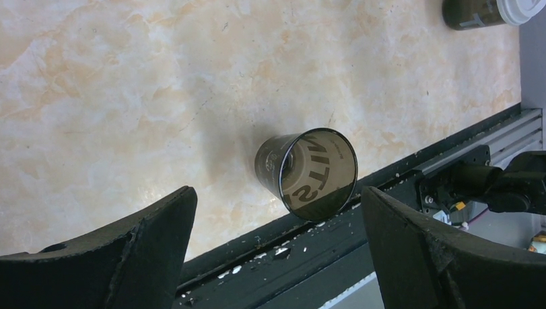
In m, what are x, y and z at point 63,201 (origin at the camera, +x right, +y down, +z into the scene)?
(-0.189, 0.043, 0.263)

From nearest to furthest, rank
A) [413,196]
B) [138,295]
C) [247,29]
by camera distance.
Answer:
[138,295]
[247,29]
[413,196]

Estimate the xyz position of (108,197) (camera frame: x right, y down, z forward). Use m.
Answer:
(-0.157, 0.041, 0.278)

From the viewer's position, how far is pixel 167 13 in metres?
0.283

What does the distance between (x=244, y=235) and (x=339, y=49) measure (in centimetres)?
26.4

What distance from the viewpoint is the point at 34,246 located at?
25.7 cm

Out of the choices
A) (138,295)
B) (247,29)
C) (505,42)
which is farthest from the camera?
(505,42)

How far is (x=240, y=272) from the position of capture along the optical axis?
347 millimetres

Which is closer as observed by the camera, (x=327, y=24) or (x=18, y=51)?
(x=18, y=51)

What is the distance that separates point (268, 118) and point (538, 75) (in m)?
0.648

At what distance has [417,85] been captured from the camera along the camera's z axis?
447 millimetres

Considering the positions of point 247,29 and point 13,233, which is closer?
point 13,233

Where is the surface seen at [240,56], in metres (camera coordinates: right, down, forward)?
(-0.036, -0.107, 0.320)

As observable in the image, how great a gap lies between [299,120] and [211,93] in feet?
0.371

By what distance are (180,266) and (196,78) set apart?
0.220 metres

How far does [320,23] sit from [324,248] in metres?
0.295

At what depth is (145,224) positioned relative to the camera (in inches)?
3.71

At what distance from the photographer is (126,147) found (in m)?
0.280

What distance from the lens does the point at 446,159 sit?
493mm

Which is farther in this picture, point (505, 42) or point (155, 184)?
point (505, 42)

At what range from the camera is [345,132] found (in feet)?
1.295

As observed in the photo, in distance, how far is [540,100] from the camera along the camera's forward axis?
62.2 cm

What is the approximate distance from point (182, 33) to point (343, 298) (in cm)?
40.4
